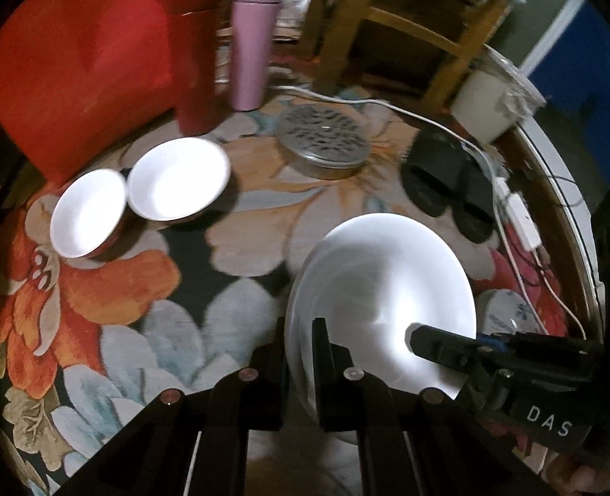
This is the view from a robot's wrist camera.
(1) Is the spot at (290, 445) more than 400 millimeters from where the picture was taken? Reply YES or NO.
Solution: NO
(2) Is the spot at (372, 200) more than 810 millimeters from where the picture was taken? Reply YES or NO.
Solution: NO
(3) Is the spot at (319, 48) more than 1200 millimeters from where the picture was taken? Reply YES or NO.
Solution: NO
